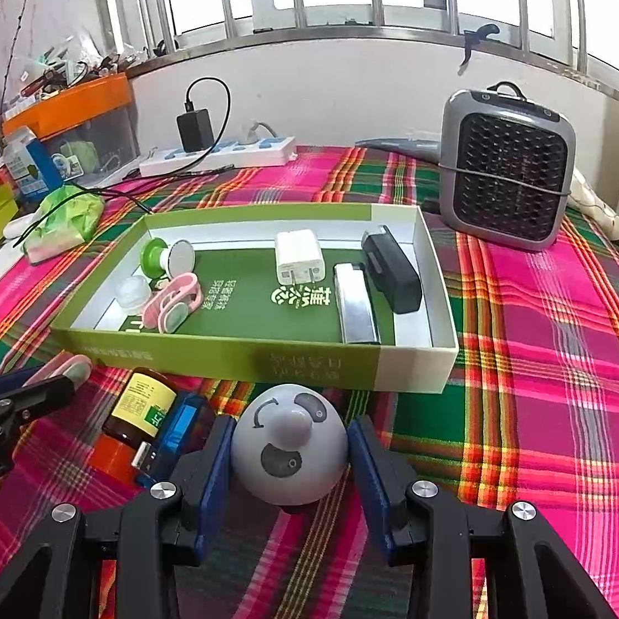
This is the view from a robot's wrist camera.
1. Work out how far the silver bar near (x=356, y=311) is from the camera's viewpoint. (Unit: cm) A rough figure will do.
About 20 centimetres from the camera.
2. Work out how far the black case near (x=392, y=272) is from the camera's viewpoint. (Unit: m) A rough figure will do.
Close to 0.19 metres.
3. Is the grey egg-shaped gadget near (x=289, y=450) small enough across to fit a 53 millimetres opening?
yes
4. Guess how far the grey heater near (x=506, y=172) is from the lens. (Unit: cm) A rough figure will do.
That's 20 centimetres.
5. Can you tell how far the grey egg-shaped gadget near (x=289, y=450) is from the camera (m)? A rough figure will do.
The camera is 0.10 metres from the grey egg-shaped gadget near (x=289, y=450).
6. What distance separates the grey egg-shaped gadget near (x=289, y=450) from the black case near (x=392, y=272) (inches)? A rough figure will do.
I'd say 5 inches.
